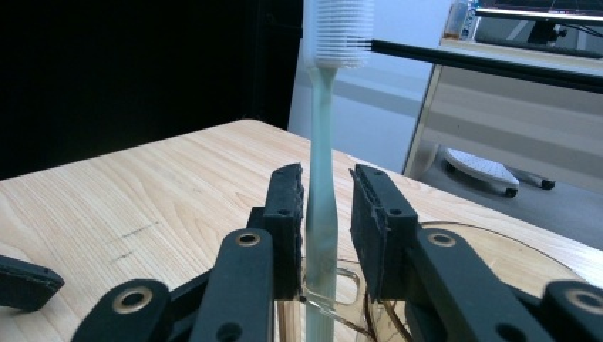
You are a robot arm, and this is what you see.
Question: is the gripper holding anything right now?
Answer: doesn't look like it, toothbrush between open jaws

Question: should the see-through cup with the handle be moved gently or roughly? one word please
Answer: gently

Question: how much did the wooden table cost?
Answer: can't tell from the photo

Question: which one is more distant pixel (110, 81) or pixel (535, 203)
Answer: Pixel (535, 203).

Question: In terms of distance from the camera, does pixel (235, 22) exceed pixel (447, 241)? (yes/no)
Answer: Yes.

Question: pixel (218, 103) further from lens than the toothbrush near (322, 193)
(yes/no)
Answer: Yes.

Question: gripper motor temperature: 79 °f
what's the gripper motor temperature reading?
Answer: the gripper motor temperature reads 79 °f.

